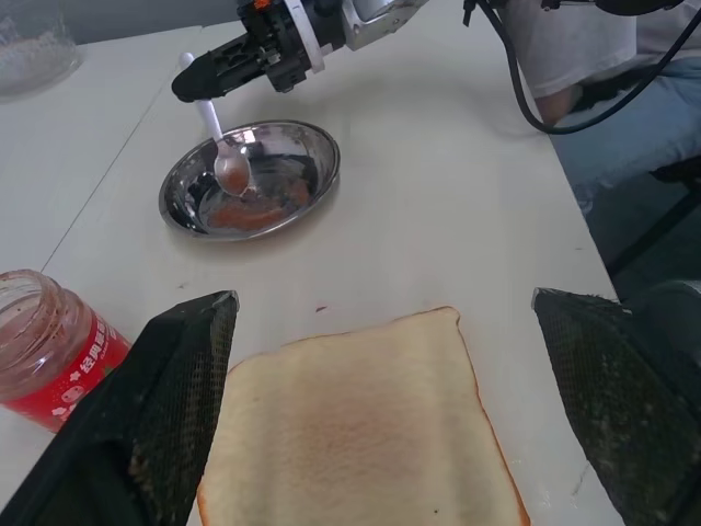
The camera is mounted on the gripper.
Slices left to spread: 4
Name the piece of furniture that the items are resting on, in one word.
Table
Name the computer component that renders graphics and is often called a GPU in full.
Graphics processing unit
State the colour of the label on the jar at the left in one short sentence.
The label on the jar is red.
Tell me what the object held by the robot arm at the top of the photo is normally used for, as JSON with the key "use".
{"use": "scooping, stirring or spreading food"}
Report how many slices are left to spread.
4 slices
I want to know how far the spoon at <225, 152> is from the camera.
~338mm
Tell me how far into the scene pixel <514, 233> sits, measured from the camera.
~273mm
